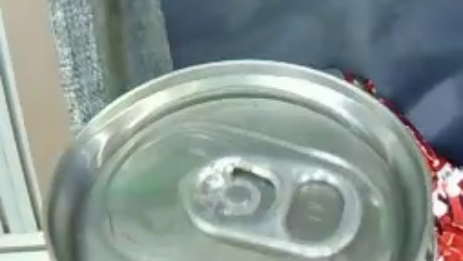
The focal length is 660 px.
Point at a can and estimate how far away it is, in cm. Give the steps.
Position in the image: (241, 214)
Edges: (50, 246), (432, 223)
Apparent span = √((432 - 50)² + (246 - 223)²) = 383 px
Real span ≈ 6.1 cm
Depth = focal length × real span / apparent span = 660 × 6.1 / 383 = 10.5 cm
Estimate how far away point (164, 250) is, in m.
0.100
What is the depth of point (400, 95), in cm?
31.6
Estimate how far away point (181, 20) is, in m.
0.308
